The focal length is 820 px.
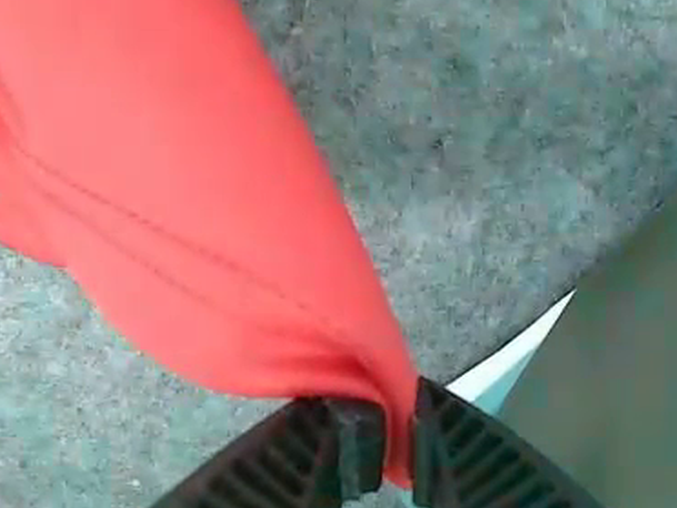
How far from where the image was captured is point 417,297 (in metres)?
0.25

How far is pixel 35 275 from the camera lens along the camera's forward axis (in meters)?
0.25

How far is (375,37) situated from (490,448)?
0.15 m

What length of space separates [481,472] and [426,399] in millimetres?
21

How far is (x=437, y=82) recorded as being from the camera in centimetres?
23.4

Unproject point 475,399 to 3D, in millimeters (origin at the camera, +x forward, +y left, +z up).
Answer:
(231, -39, -42)

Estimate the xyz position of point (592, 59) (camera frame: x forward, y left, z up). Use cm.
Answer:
(23.0, -7.3, 5.6)

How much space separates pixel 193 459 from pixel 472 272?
105 mm

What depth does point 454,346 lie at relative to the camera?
255mm

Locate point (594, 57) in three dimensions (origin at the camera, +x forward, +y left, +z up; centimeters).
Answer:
(23.0, -7.3, 5.7)

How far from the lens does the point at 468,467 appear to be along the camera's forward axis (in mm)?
107

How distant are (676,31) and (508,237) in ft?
0.25

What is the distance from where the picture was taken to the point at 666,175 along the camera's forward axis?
0.24 meters

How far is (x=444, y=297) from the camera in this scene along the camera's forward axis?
0.824 feet

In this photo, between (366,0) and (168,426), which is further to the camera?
(168,426)

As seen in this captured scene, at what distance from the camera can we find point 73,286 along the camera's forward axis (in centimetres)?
25.1

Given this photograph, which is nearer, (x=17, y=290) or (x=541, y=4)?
(x=541, y=4)

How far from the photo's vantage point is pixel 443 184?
241 millimetres

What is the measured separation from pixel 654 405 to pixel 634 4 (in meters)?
0.11

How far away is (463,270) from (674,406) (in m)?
0.08
